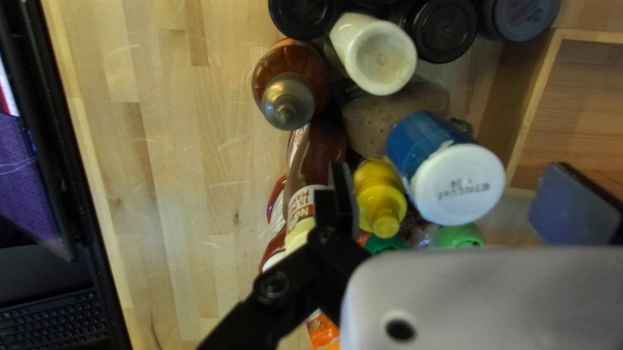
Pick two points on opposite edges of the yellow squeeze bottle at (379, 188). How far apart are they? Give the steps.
Physical span: about 6.0 cm
Opposite edges: (375, 159), (387, 238)
Apparent span = sqrt((387 - 375)^2 + (238 - 159)^2) = 80 px
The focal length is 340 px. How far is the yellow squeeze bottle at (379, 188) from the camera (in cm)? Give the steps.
Depth = focal length * physical span / apparent span = 340 * 6.0 / 80 = 25.5 cm
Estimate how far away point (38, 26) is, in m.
0.313
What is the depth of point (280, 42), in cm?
24.3
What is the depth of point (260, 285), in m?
0.104
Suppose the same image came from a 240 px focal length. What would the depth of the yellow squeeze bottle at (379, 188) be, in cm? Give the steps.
Depth = focal length * physical span / apparent span = 240 * 6.0 / 80 = 18.0 cm
